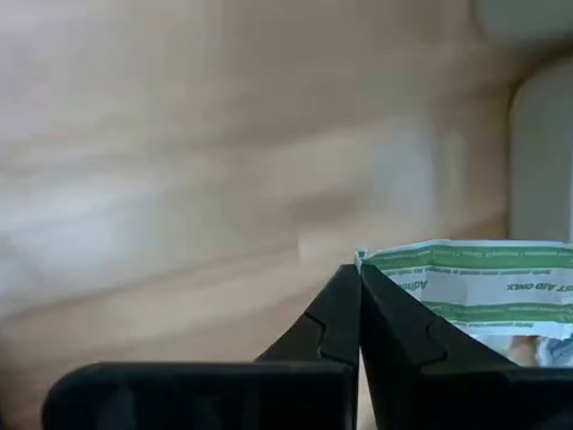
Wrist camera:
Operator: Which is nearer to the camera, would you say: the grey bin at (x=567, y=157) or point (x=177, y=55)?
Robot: It's the grey bin at (x=567, y=157).
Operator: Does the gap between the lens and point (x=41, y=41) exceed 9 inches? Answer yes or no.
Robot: no
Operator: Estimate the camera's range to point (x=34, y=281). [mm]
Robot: Approximately 190 millimetres.
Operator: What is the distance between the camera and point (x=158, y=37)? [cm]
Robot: Roughly 18.0 centimetres from the viewpoint.
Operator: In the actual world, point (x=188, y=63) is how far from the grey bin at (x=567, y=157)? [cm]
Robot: Around 17.5 centimetres, point to point.
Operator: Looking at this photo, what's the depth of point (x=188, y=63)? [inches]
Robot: About 7.2 inches.
